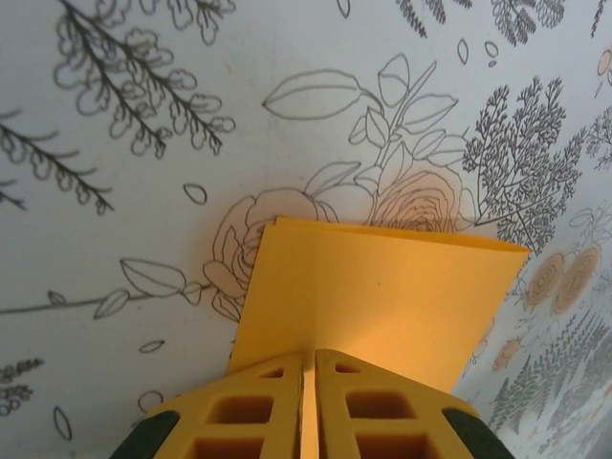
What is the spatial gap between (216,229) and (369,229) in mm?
37

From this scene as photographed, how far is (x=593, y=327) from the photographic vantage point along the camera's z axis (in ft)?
0.832

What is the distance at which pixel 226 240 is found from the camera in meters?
0.069

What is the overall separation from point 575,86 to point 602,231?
10.6 centimetres

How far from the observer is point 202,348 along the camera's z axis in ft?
0.248

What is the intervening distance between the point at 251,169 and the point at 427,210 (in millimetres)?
53

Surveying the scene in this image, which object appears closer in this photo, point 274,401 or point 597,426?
point 274,401

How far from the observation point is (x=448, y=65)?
3.23 inches

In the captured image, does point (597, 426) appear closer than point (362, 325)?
No

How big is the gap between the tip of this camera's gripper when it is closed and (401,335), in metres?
0.032

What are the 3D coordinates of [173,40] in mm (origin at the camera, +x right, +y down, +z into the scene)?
(-18, -26, 51)

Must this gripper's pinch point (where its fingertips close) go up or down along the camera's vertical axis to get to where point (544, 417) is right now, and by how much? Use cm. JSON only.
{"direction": "down", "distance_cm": 10.7}

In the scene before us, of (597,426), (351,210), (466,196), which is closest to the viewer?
(351,210)

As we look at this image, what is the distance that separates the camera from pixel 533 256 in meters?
0.149

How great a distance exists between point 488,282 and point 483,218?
0.070 feet

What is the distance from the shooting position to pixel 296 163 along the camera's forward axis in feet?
0.231

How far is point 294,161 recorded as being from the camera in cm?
7.0

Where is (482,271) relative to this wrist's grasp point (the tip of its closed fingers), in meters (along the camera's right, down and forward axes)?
(0.054, -0.022, 0.022)

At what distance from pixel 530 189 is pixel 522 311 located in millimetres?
68

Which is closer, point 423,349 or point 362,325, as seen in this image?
point 362,325

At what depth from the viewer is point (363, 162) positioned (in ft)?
0.261

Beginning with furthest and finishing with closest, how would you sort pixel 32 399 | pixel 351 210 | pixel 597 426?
1. pixel 597 426
2. pixel 351 210
3. pixel 32 399

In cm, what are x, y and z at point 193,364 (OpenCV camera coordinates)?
(-2.2, 2.7, 7.6)

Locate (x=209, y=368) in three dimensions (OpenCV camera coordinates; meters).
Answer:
(-0.019, 0.029, 0.079)

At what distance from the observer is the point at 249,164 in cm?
6.5

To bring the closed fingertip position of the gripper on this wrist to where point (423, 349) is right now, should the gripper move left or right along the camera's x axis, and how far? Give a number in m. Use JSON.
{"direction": "right", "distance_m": 0.037}

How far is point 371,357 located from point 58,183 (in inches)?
3.51
